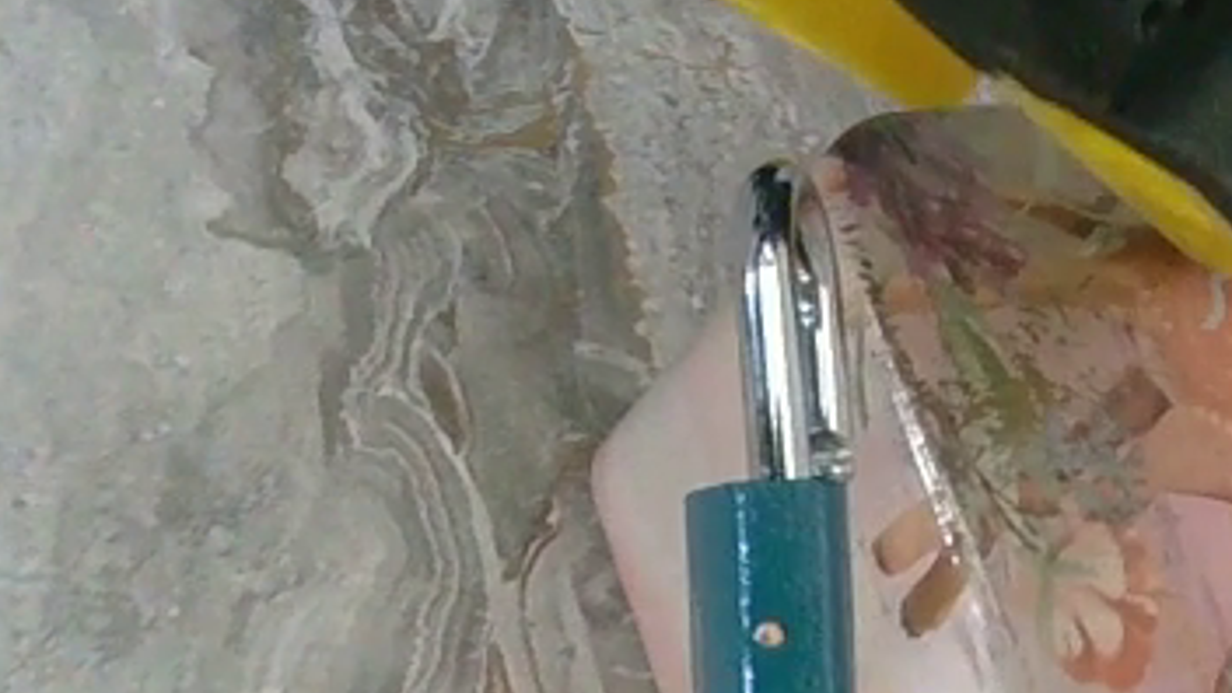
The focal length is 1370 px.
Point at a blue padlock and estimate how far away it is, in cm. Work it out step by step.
Pixel: (771, 537)
Edge pixels: (687, 517), (848, 515)
Apparent span = √((848 − 687)² + (517 − 515)²) = 161 px
True span ≈ 1.1 cm
Distance from the camera = focal length × true span ÷ apparent span = 1370 × 1.1 ÷ 161 = 9.4 cm
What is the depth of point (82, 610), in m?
0.177
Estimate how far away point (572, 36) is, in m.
0.246
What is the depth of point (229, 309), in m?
0.200
